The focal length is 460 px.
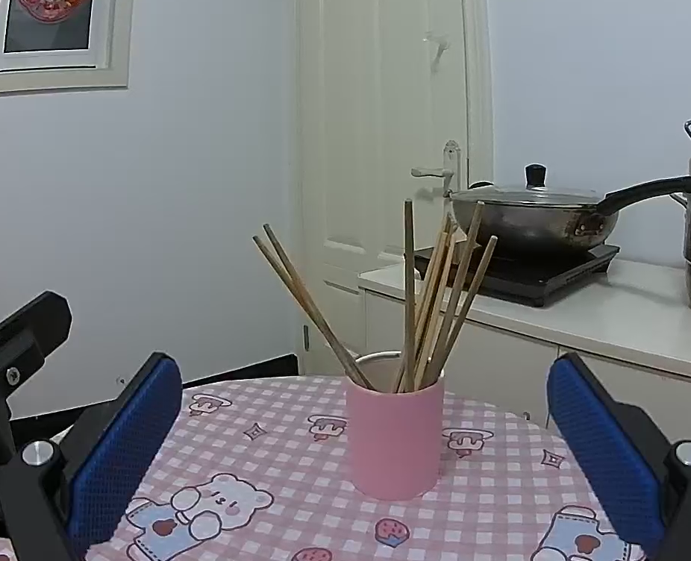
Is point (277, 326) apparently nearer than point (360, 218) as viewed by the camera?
No

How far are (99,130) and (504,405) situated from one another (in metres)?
1.499

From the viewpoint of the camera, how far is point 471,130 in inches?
44.17

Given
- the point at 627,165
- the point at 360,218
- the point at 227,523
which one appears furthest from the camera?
the point at 360,218

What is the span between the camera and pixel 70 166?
1355 millimetres

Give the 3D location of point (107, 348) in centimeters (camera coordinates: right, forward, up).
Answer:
(-87.7, 154.4, -27.2)

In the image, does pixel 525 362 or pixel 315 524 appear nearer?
pixel 315 524

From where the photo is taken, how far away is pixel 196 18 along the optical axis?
4.884 feet

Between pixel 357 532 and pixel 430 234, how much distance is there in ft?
3.524

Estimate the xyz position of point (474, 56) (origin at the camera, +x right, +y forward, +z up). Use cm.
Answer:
(33.5, 106.2, 57.4)

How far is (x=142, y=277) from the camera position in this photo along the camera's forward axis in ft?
5.196

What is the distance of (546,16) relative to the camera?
881mm

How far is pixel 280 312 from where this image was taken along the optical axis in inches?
77.19

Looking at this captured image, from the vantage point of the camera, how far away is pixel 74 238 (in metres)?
1.409

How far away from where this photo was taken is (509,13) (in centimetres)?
95.8

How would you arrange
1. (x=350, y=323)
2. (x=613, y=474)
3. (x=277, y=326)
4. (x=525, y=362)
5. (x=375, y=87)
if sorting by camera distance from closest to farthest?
(x=613, y=474) → (x=525, y=362) → (x=375, y=87) → (x=350, y=323) → (x=277, y=326)

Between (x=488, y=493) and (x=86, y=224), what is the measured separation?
1.530 m

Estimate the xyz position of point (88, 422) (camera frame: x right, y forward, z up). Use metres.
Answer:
(-0.054, 0.083, -0.031)

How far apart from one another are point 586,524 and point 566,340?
0.274 metres

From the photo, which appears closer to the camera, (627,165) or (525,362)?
(525,362)

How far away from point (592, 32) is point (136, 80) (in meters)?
1.454

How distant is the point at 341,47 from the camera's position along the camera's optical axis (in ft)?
4.840

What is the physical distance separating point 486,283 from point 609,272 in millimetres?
307
